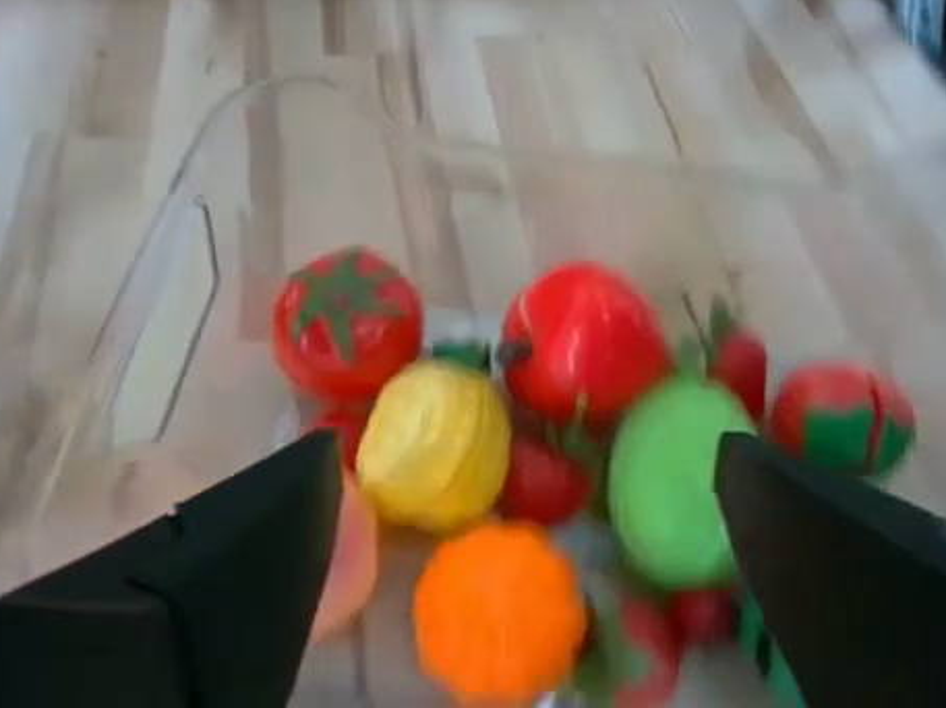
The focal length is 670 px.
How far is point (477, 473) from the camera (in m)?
0.208
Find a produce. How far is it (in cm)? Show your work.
Pixel: (499, 607)
Edges: (415, 613), (584, 613)
Span in the image = 584 - 415 = 169 px
Actual span: about 4.9 cm
Depth = focal length * actual span / span in the image = 670 * 4.9 / 169 = 19.4 cm
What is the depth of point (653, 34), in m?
0.408
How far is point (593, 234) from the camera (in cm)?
32.0
